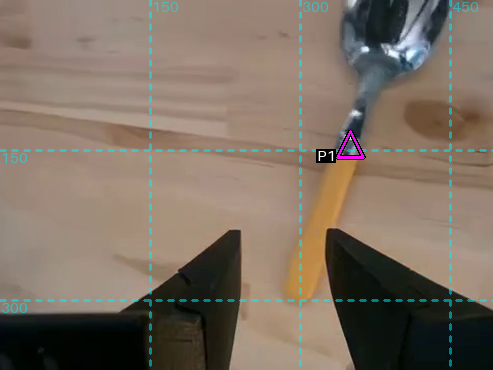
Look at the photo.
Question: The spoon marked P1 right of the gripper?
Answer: yes

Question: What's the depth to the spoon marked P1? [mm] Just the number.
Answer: 166

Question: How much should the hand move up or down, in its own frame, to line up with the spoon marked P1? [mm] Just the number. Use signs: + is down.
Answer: -16

